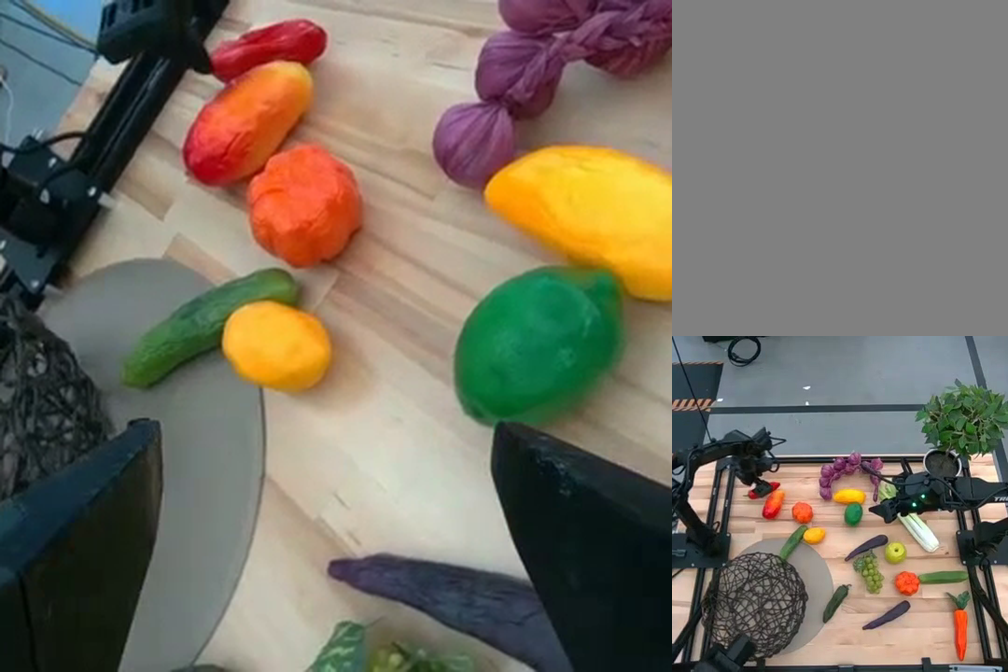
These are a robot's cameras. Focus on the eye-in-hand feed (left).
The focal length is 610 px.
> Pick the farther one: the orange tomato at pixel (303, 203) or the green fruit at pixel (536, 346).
the orange tomato
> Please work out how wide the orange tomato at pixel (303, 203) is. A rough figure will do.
7 centimetres
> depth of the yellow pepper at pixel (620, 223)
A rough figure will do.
27 centimetres
